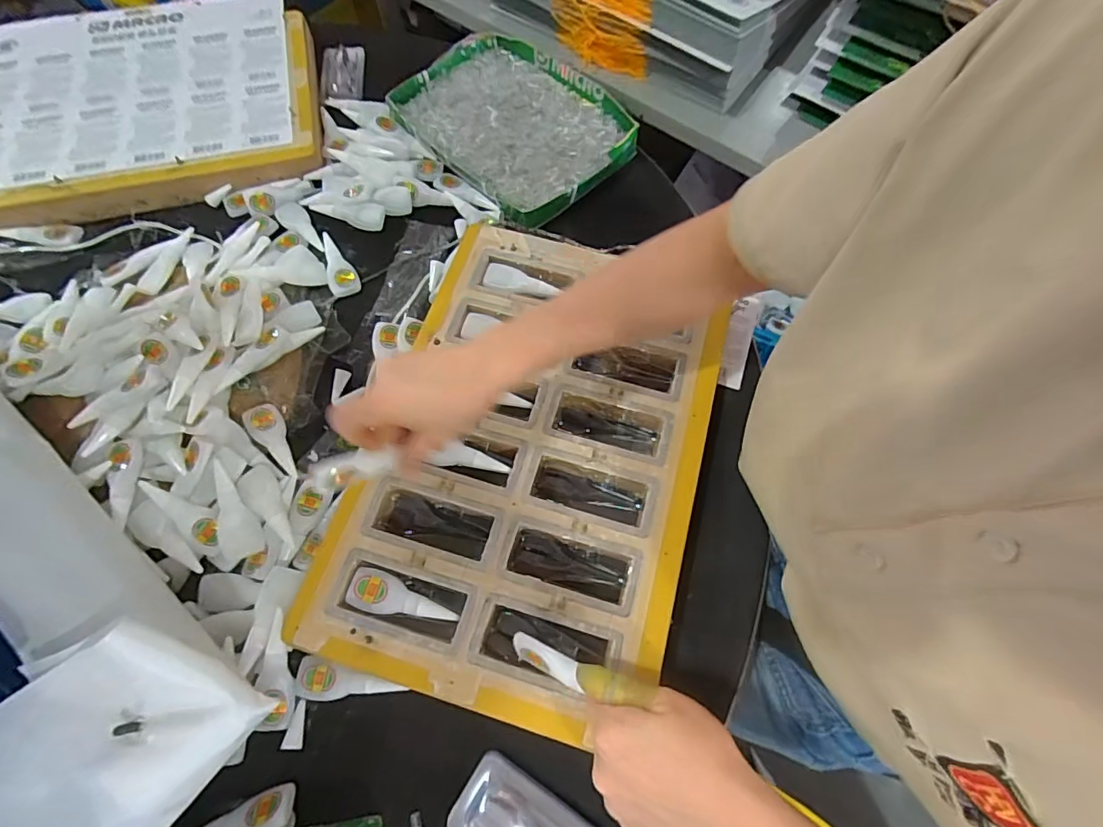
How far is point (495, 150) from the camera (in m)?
0.610
